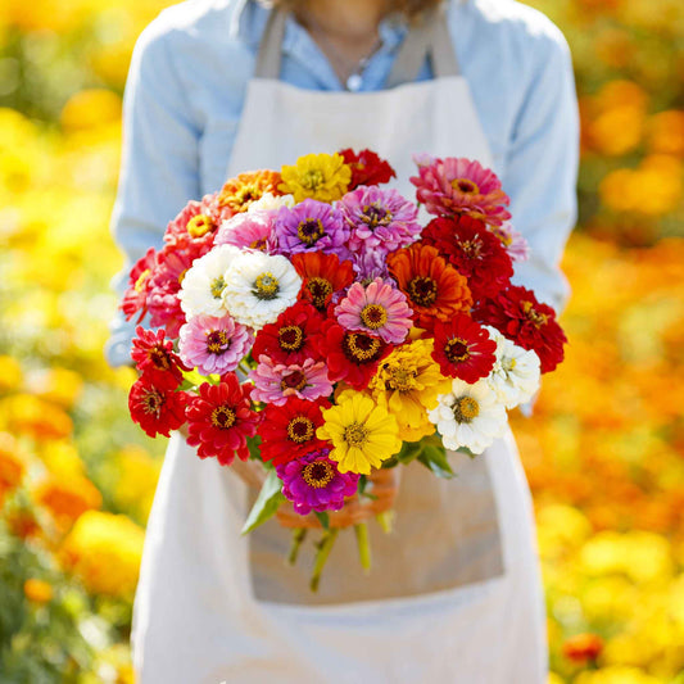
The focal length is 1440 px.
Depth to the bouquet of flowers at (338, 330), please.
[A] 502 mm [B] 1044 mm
B
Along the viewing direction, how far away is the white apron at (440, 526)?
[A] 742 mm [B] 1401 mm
B
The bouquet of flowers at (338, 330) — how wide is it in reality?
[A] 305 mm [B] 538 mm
A
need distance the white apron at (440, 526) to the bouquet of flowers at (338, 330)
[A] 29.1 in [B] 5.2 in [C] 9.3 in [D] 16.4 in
D
